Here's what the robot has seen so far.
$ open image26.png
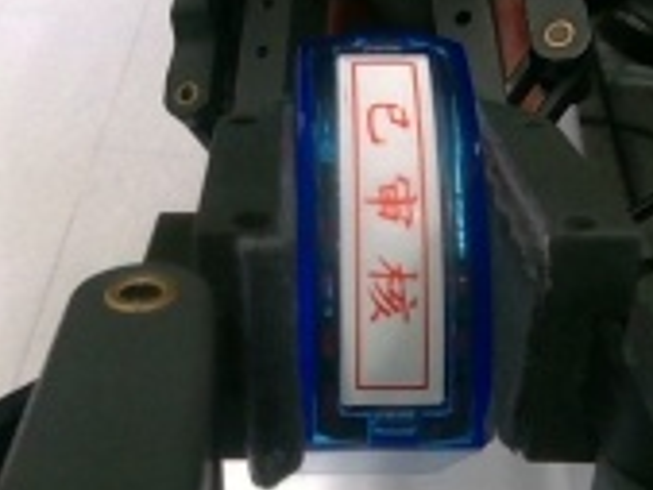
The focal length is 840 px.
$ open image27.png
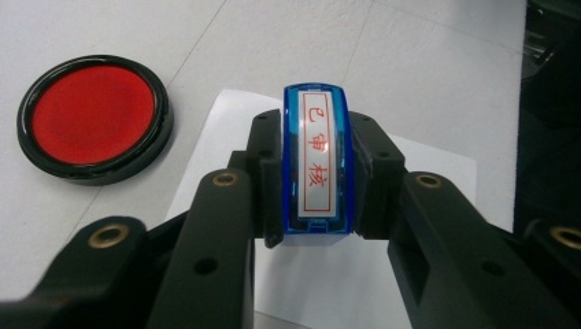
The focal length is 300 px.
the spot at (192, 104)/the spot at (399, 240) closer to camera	spot at (399, 240)
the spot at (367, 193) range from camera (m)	0.086
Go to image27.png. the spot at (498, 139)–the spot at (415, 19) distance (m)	0.096
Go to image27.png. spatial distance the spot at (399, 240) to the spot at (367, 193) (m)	0.015
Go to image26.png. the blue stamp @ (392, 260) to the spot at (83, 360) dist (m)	0.045
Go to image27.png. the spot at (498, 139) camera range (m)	0.172
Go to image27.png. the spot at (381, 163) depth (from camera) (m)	0.083
